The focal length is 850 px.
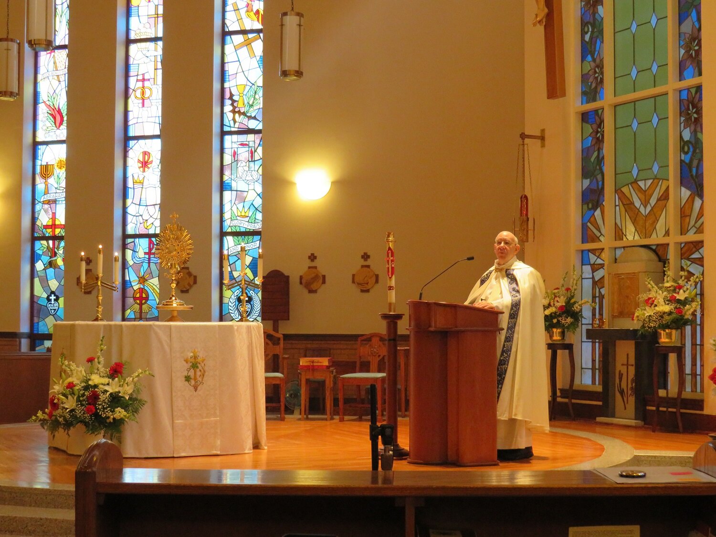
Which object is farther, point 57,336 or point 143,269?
point 143,269

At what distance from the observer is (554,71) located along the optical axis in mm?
7480

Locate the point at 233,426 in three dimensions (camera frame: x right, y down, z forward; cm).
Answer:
(-84, 106, 575)

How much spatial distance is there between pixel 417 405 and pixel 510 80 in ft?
17.8

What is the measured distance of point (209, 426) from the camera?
223 inches

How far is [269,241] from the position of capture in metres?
10.1

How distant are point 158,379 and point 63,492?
1135mm

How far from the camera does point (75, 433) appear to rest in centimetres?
580

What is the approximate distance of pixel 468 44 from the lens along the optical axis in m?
9.59

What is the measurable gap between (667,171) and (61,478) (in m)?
5.91

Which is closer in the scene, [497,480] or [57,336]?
[497,480]

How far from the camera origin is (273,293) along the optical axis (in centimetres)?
992

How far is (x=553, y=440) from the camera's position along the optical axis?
6.71 meters

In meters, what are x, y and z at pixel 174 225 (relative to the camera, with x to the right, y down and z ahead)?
(-1.37, -0.32, 6.40)

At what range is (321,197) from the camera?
9961 mm

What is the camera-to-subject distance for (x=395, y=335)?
5262 mm

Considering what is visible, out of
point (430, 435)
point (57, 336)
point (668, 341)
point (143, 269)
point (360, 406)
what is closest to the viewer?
point (430, 435)

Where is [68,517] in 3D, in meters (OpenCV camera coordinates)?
(-1.50, 1.29, 4.40)

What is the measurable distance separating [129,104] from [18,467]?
6579mm

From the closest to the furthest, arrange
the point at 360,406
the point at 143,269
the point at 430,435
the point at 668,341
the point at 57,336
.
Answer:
1. the point at 430,435
2. the point at 57,336
3. the point at 668,341
4. the point at 360,406
5. the point at 143,269

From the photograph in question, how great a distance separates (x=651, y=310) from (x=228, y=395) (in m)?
3.80

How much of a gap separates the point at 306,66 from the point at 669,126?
4.29 metres

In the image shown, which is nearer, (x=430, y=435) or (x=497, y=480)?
(x=497, y=480)
